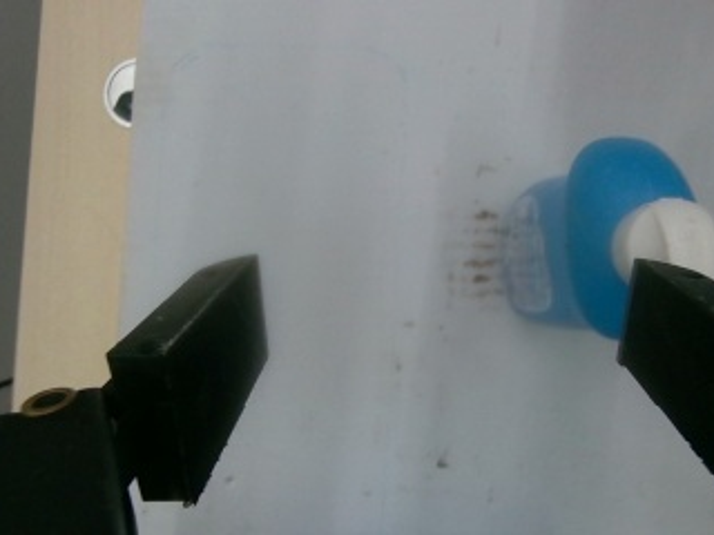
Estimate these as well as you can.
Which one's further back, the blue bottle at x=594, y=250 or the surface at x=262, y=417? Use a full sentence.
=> In terms of distance to the camera, between the blue bottle at x=594, y=250 and the surface at x=262, y=417 the larger belongs to the surface at x=262, y=417.
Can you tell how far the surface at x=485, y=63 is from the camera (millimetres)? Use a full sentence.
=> From the viewpoint of this photo, the surface at x=485, y=63 is 343 mm away.
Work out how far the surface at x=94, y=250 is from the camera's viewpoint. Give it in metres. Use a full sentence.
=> The surface at x=94, y=250 has a depth from the camera of 0.398 m.
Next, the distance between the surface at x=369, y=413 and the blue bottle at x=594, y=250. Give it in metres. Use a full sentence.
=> The distance of the surface at x=369, y=413 from the blue bottle at x=594, y=250 is about 0.222 m.
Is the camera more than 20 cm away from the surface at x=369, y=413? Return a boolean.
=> True
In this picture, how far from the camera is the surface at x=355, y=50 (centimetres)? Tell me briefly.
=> The surface at x=355, y=50 is at a depth of 35.5 cm.
